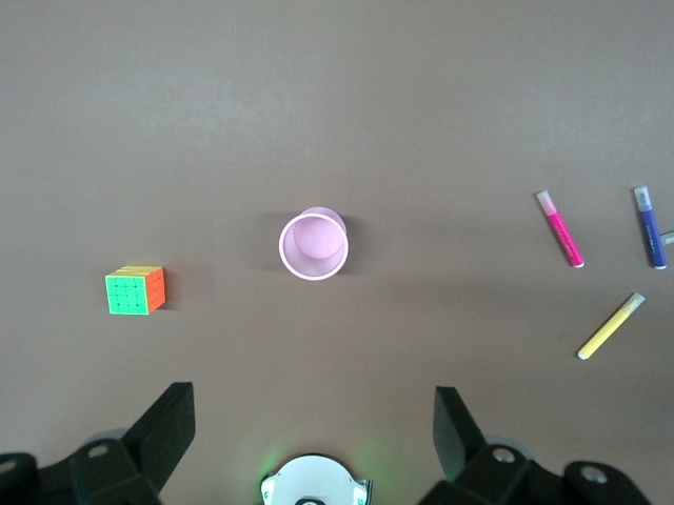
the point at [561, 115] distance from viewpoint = 574 millimeters
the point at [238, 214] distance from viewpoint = 623 millimeters
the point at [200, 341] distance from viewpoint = 675 millimeters
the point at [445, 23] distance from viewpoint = 551 millimeters
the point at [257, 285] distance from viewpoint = 648 millimeters
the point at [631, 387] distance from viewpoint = 666 millimeters
